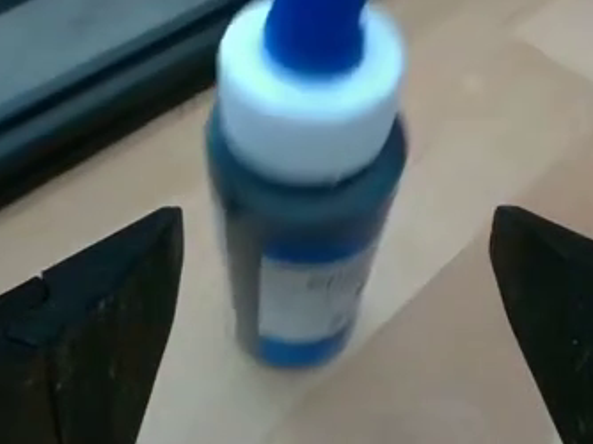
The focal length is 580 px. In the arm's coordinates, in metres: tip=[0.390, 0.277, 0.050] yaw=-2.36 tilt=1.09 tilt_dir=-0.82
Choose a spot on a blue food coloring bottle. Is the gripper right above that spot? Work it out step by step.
Blue food coloring bottle: at (311, 167)
Spot straight below the gripper: (342, 237)
Offset right in the picture ≈ -0.008 m
Offset up in the picture ≈ -0.007 m (measured in the arm's xy plane; from this camera angle, the point appears above the landing spot)
Picture right, in the arm's axes = (cos(yaw), sin(yaw)) = (cos(-2.36), sin(-2.36)) = (-0.710, -0.704)
Picture up, in the arm's axes = (-sin(yaw), cos(yaw)) = (0.704, -0.710)
Move = offset right × picture right + offset up × picture up = -0.008 × (-0.710, -0.704) + (-0.007) × (0.704, -0.710) = (0.001, 0.011) m
Goal = tip + move = (0.390, 0.277) + (0.001, 0.011) = (0.391, 0.288) m
Length of the move = √(0.001² + 0.011²) = 0.011 m
Lined up (within 0.02 m)? 0.011 < 0.02, so yes
